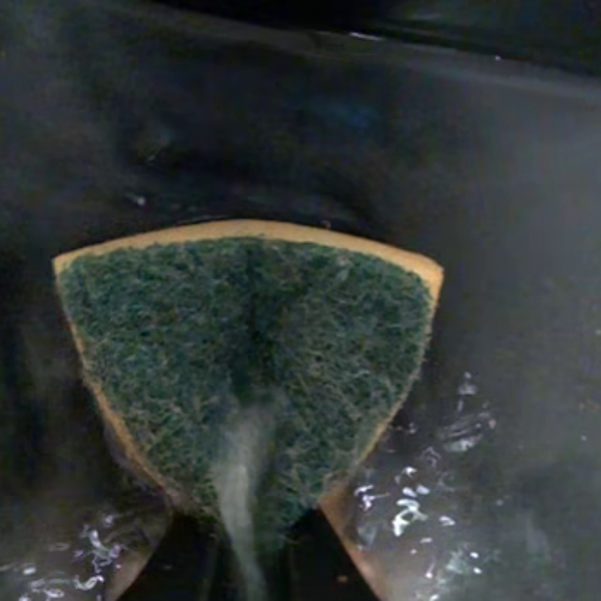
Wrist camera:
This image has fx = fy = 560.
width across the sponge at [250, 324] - 1.9 inches.
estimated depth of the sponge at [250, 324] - 3.3 inches.
